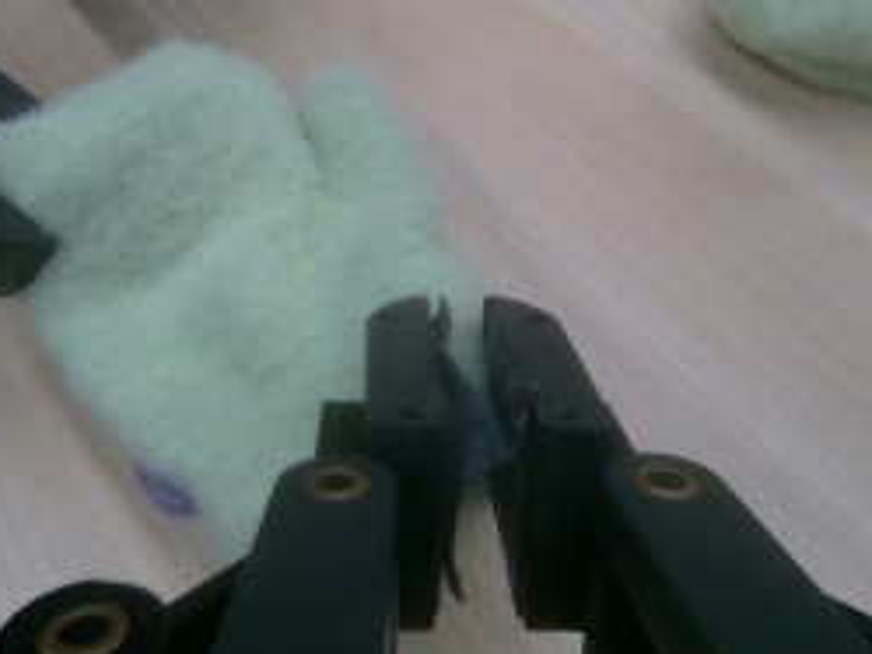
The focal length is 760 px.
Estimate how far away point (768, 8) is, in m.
0.17
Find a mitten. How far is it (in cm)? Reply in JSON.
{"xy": [222, 257], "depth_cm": 11.9}
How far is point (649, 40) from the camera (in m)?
0.19
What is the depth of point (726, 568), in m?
0.06
